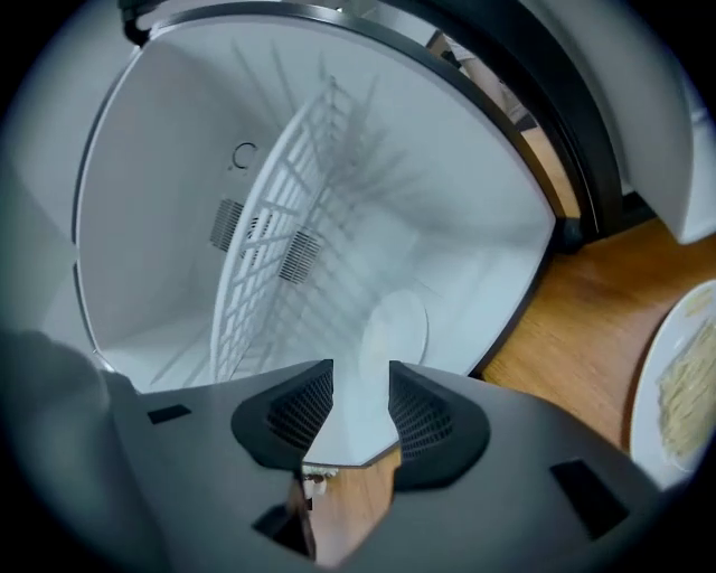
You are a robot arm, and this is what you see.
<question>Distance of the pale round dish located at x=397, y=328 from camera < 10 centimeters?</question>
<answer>No.</answer>
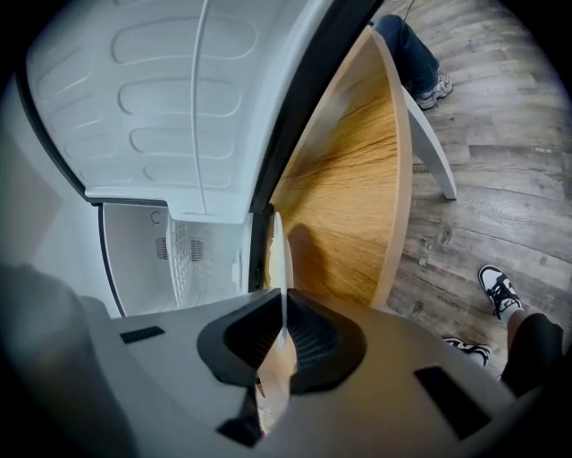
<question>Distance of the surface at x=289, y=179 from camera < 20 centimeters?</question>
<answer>No.</answer>
